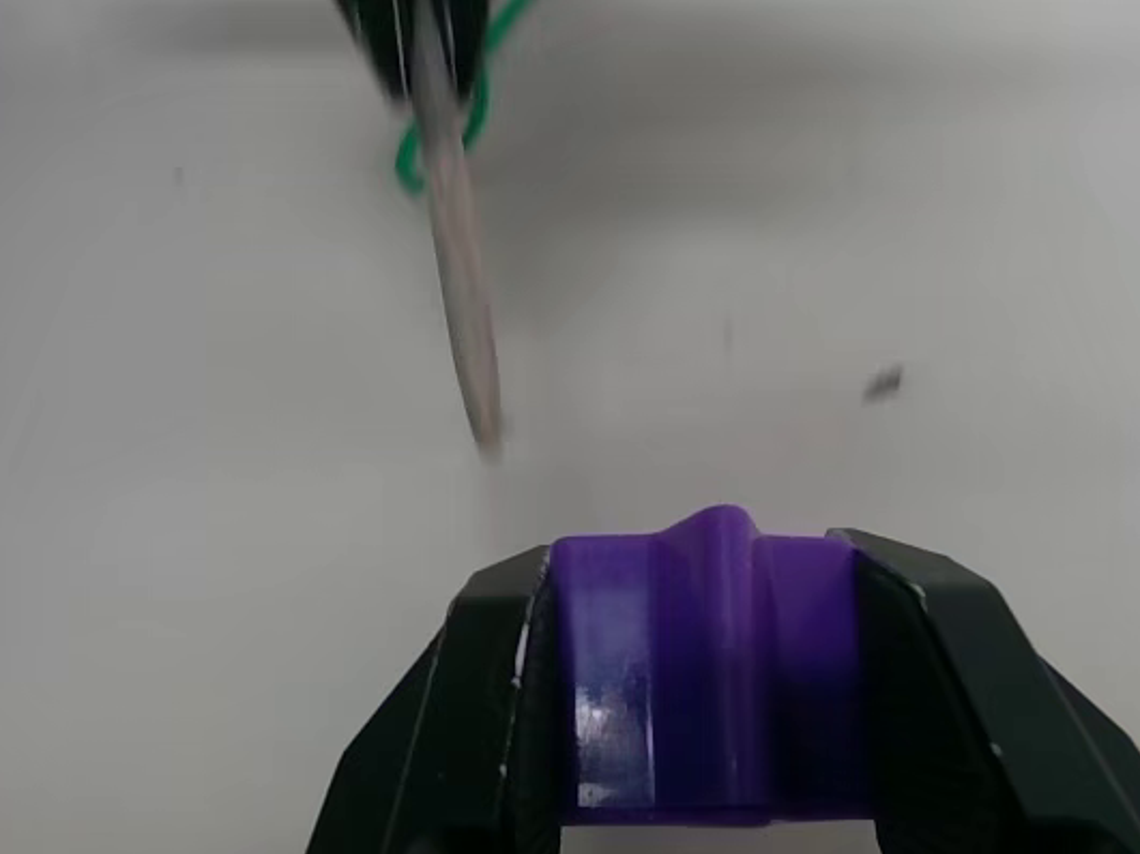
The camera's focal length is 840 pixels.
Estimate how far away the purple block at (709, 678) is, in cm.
7.9
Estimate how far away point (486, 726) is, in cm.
6.3
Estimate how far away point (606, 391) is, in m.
0.128
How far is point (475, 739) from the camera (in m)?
0.063
